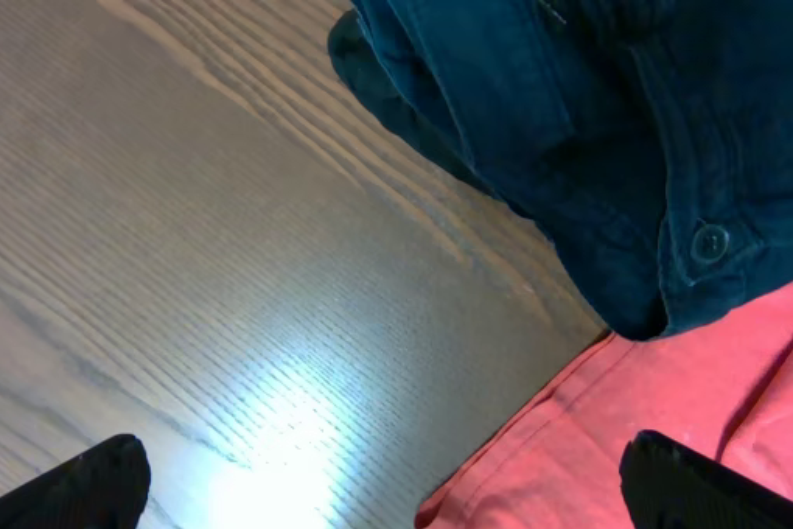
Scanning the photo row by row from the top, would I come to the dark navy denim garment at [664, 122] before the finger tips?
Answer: Yes.
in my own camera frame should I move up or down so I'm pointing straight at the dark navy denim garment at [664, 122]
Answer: Up.
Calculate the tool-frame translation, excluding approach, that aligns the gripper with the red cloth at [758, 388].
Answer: 21.8 cm to the right and 11.3 cm down.
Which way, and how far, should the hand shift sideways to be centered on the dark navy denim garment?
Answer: 9.9 cm to the right.
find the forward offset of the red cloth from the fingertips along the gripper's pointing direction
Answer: 16.6 cm.
